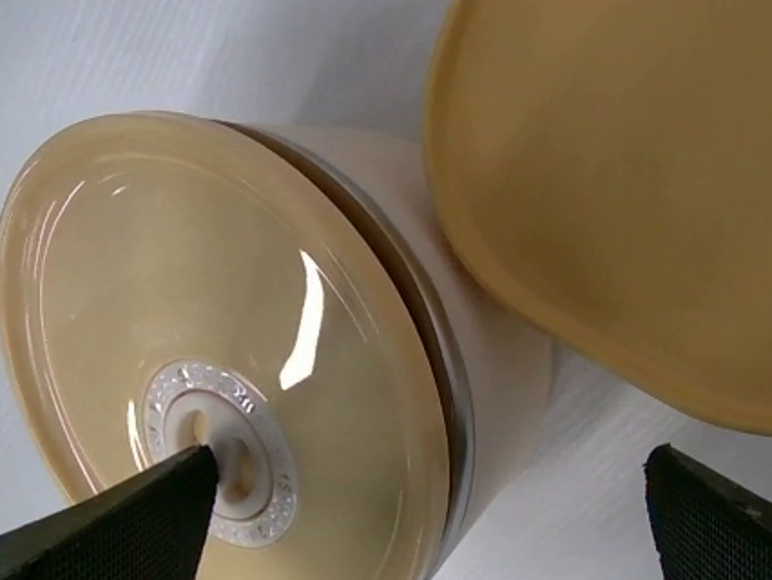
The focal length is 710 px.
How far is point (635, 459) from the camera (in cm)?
18.1
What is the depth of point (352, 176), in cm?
12.6
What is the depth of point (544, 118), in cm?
12.2
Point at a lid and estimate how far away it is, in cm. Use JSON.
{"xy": [189, 298], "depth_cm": 13.3}
